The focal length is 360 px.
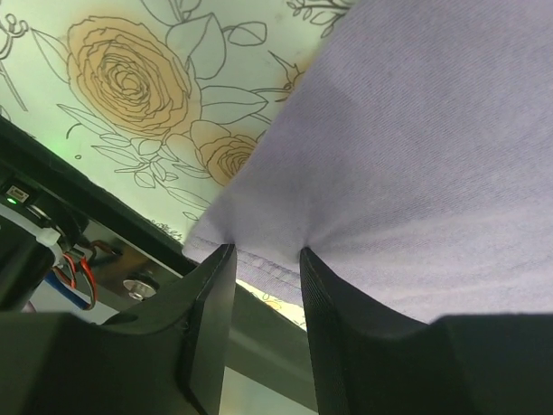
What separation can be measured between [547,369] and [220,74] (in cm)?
8.9

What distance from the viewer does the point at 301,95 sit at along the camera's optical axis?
94mm

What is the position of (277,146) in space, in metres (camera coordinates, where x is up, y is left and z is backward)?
(0.018, 0.000, -0.108)

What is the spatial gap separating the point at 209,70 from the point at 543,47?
7.5 cm

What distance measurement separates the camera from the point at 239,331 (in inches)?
9.50

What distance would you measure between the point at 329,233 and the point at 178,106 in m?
0.07

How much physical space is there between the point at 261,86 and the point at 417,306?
0.408ft

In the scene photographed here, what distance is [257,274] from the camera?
16.6 centimetres

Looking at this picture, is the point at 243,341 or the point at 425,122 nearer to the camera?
the point at 425,122

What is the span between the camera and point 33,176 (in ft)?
0.48

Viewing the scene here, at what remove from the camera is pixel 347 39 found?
80 mm

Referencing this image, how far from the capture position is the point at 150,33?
8.9 cm

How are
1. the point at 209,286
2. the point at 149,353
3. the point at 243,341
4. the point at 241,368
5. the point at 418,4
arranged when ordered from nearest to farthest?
the point at 149,353
the point at 418,4
the point at 209,286
the point at 243,341
the point at 241,368

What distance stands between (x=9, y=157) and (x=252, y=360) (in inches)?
8.80

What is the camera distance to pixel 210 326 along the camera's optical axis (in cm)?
8.8

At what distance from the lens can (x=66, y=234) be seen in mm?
156

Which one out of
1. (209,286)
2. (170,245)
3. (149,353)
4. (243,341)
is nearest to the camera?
(149,353)

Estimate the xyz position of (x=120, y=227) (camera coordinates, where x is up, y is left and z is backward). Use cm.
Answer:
(-0.9, 7.4, -16.6)

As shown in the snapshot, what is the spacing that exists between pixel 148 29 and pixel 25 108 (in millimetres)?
63

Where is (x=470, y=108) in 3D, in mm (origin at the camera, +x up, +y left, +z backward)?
(24, -47, -86)

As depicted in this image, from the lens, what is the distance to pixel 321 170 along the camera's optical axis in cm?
11.1

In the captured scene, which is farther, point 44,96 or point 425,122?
point 44,96

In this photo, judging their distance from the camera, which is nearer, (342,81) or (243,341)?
(342,81)
